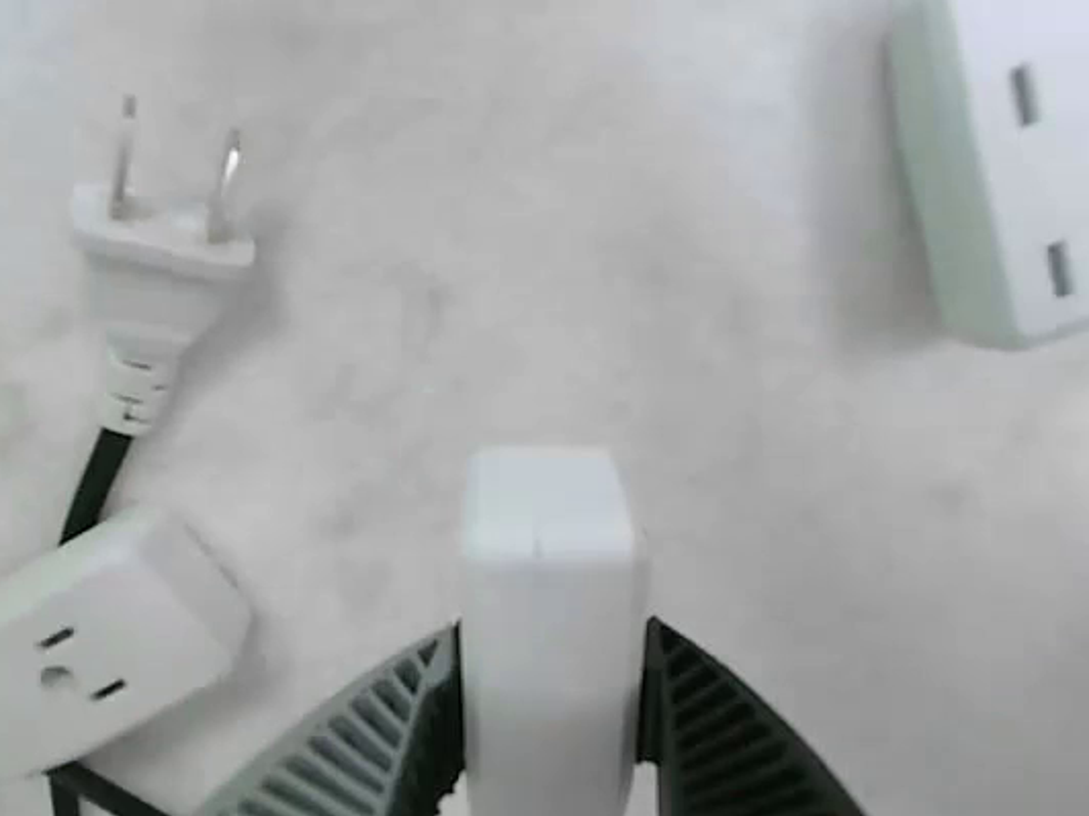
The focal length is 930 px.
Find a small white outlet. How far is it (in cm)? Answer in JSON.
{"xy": [72, 645], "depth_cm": 13.4}
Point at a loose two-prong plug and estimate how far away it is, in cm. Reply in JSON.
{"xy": [166, 244], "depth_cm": 12.8}
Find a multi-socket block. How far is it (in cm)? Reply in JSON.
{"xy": [1055, 154], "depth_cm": 11.2}
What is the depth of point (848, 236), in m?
0.127
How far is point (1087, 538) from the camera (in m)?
0.146
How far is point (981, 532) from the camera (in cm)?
14.6
